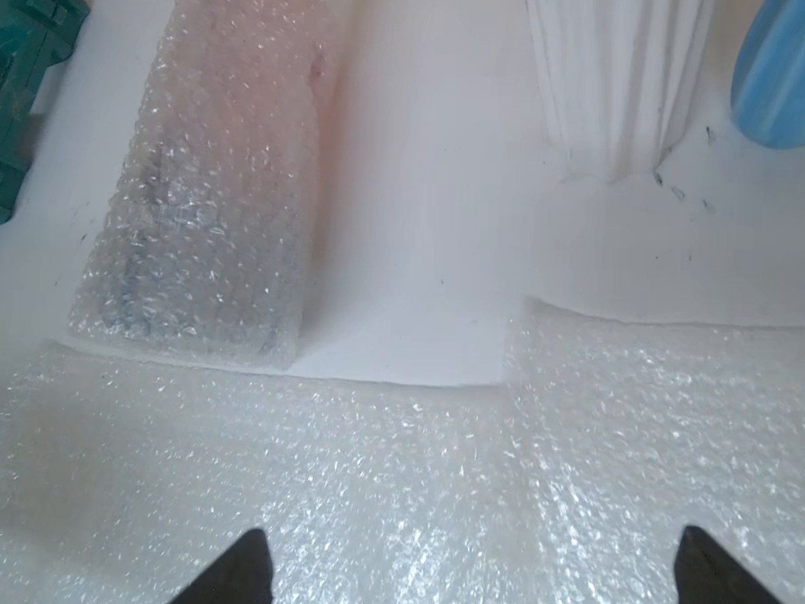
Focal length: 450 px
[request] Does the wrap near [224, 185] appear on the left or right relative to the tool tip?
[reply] Left
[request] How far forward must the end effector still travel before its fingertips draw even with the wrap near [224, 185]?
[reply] 7.4 inches
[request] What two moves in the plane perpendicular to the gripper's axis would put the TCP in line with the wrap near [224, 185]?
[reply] Left: 5.3 inches, up: 1.2 inches
